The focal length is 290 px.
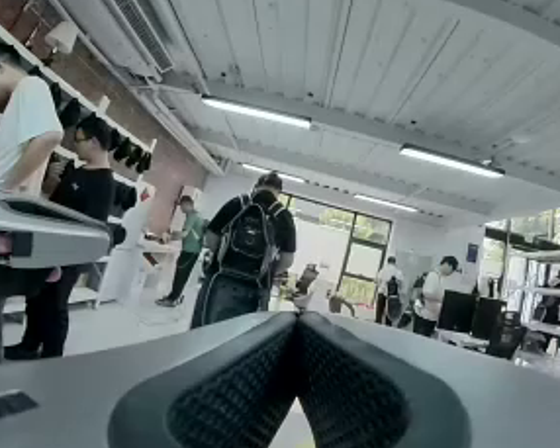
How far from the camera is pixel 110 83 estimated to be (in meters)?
2.994

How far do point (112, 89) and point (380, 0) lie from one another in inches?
123.18

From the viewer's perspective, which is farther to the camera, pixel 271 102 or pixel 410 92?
pixel 271 102

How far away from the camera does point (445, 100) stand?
2.343 meters

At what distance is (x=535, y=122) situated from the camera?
2.112m

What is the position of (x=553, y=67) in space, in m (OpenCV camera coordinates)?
(1.977, -1.041, 1.429)

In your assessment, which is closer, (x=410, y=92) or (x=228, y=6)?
(x=228, y=6)

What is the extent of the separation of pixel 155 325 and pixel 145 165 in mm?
1831

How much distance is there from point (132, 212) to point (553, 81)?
4.367 m

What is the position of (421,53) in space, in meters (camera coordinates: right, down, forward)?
(1.090, -1.274, 1.860)

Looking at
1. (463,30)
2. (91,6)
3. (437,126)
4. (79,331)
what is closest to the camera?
(463,30)

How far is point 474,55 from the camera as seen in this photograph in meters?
1.678

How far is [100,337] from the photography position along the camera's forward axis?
249.5 centimetres

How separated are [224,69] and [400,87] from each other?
6.373 feet

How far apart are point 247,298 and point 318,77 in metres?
2.169

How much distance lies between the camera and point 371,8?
160.6 centimetres

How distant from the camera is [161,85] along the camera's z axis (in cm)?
328.8

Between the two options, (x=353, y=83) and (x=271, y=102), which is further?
(x=271, y=102)

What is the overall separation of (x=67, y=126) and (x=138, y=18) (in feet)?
3.581

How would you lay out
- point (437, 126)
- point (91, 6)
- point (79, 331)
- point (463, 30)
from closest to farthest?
point (463, 30) < point (91, 6) < point (79, 331) < point (437, 126)

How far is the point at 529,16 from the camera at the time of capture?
1106 mm

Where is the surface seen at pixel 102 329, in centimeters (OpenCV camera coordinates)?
(-169.7, 106.5, 265.1)

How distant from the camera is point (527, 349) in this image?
9.606ft
